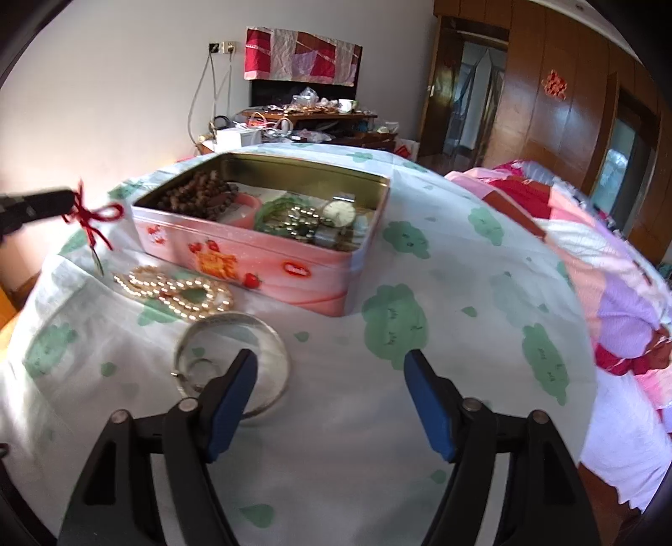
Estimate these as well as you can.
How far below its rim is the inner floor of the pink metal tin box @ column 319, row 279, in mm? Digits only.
38
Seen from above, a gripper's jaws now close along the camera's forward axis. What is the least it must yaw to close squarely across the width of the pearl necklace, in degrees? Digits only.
9
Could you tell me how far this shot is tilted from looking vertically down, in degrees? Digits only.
52
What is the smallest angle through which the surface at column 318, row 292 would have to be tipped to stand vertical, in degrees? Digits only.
1
